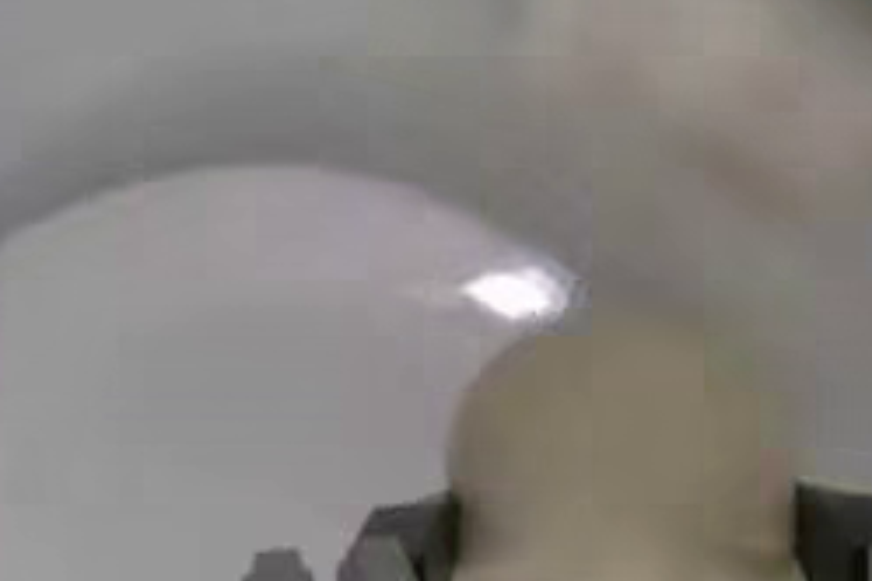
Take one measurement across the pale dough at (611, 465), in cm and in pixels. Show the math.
Actual span ≈ 6.8 cm
Edge pixels: (453, 465), (793, 465)
Apparent span = 793 - 453 = 340 px
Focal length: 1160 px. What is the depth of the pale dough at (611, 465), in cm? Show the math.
Depth = focal length · actual span / apparent span = 1160 · 6.8 / 340 = 23.2 cm
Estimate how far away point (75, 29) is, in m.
0.391
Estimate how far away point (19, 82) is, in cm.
38.7
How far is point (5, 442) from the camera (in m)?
0.376
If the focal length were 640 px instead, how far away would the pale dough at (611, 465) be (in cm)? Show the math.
Depth = focal length · actual span / apparent span = 640 · 6.8 / 340 = 12.8 cm
